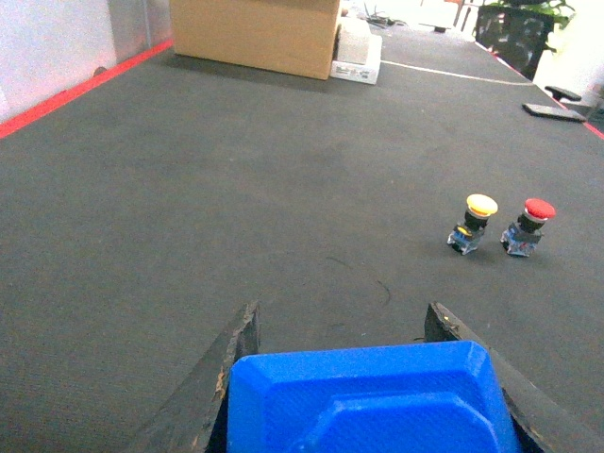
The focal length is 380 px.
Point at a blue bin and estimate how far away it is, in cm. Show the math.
Pixel: (430, 396)
Endpoints: (229, 397), (502, 397)
Size in the image = 502 - 229 = 273 px
Actual size ≈ 4.8 cm
Depth = focal length · actual size / size in the image = 380 · 4.8 / 273 = 6.7 cm
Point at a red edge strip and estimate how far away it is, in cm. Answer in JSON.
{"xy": [66, 96], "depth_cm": 80.4}
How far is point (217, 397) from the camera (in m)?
0.07
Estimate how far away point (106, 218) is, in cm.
50.1
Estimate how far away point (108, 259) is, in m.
0.44
